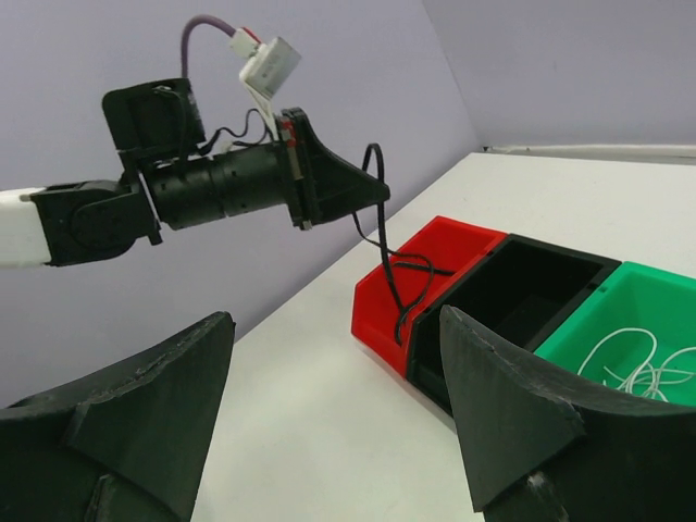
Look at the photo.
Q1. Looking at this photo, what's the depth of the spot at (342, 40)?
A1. 0.689 metres

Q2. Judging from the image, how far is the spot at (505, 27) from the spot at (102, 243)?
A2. 0.624 metres

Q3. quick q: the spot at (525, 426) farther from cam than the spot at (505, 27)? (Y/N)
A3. N

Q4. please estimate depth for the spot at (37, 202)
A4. 0.319 metres

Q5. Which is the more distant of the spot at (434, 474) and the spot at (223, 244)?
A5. the spot at (223, 244)

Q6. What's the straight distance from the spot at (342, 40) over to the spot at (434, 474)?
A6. 0.635 metres

